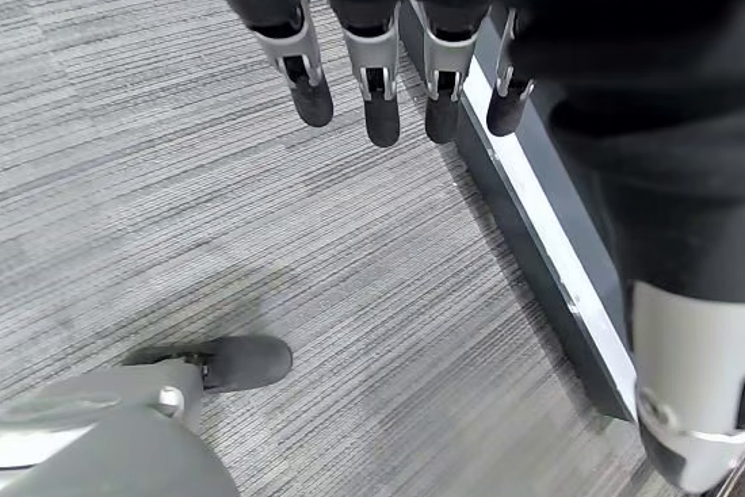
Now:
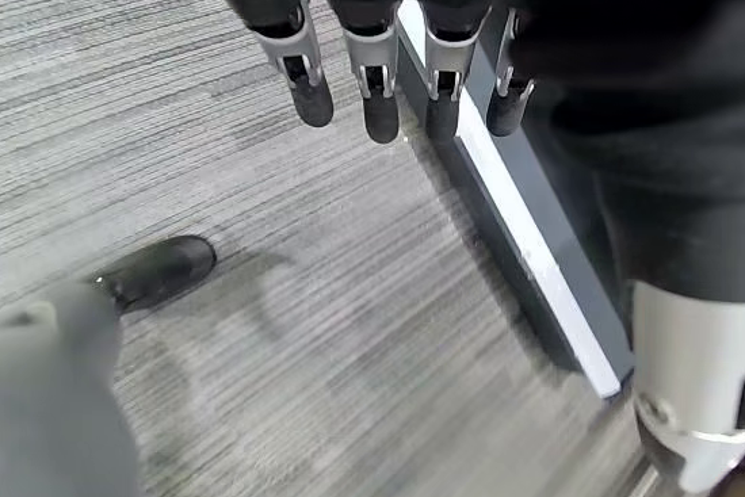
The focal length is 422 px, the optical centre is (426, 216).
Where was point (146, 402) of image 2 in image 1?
[218, 435]
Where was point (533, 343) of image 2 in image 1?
[576, 386]
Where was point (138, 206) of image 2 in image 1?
[219, 248]
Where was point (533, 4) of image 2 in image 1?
on the gripper
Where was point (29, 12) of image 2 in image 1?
[132, 75]
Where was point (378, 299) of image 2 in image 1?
[429, 339]
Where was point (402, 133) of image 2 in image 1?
[451, 177]
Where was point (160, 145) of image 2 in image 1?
[241, 192]
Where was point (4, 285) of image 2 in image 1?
[98, 319]
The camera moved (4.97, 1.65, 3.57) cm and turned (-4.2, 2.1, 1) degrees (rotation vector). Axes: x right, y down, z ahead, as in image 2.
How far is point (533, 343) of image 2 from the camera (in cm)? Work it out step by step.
In image 1: (576, 386)
Lens distortion: small
With the camera's turn undone = (576, 386) rotated by (4.2, -2.1, -1) degrees = (558, 347)
Disparity in x = 558 − 533 = 25 px
Pixels from centre = 558 − 426 = 132 px
Depth = (focal length × move right − pixels from centre × move ahead) / disparity = (422 × 4.97 − 132 × 3.57) / 25 = (2097.34 − 471.24) / 25 = 1626.1 / 25 = 65.0 cm
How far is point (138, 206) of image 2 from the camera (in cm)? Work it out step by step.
In image 1: (219, 248)
Lens distortion: small
With the camera's turn undone = (219, 248) rotated by (4.2, -2.1, -1) degrees = (200, 221)
Disparity in x = 200 − 138 = 62 px
Pixels from centre = 200 − 426 = -226 px
Depth = (focal length × move right − pixels from centre × move ahead) / disparity = (422 × 4.97 − (-226) × 3.57) / 62 = (2097.34 − (-806.82)) / 62 = 2904.16 / 62 = 46.8 cm
